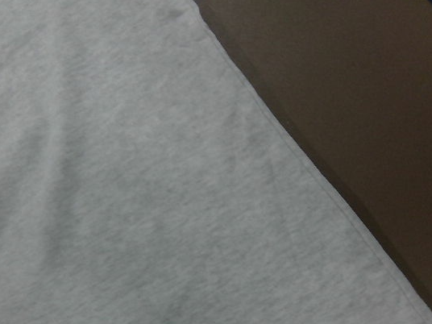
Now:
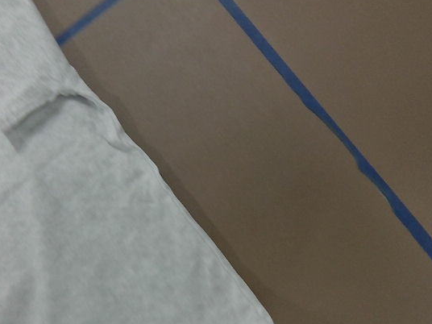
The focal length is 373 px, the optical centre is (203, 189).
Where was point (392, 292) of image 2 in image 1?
out of view
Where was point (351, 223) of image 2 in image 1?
out of view
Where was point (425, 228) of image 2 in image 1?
out of view
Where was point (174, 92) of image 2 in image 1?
out of view
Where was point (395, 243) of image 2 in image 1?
out of view
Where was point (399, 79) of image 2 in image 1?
out of view
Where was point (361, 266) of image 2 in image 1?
out of view
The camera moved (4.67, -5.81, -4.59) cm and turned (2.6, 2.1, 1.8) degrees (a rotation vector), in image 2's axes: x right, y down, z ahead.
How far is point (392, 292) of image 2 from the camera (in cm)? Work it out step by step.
Match in image 1: out of view, so can't triangulate
Depth ≈ 27.5 cm
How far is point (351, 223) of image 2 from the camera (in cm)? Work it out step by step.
Match in image 1: out of view, so can't triangulate
Depth ≈ 28.8 cm
